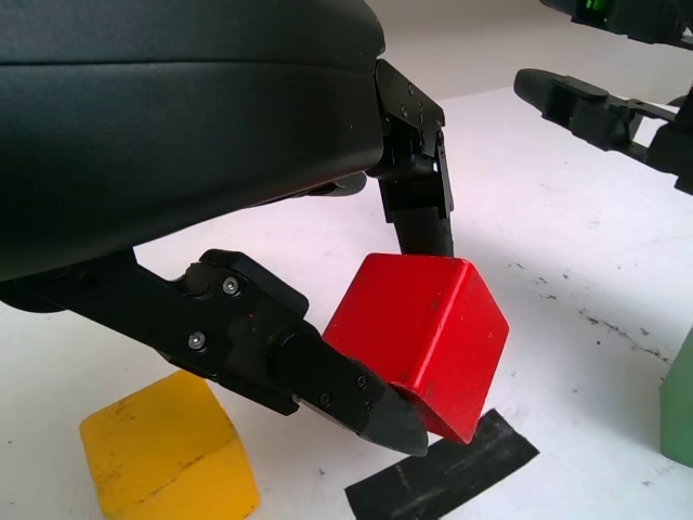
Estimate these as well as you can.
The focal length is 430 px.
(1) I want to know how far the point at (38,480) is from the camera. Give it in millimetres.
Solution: Approximately 185 mm.
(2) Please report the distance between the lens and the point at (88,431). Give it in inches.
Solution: Approximately 5.7 in.
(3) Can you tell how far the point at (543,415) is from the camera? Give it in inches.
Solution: Approximately 8.4 in.
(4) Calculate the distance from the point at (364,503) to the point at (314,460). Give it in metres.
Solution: Approximately 0.028 m.
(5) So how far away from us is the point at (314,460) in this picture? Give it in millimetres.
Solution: Approximately 191 mm.
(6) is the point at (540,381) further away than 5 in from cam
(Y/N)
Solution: Y.
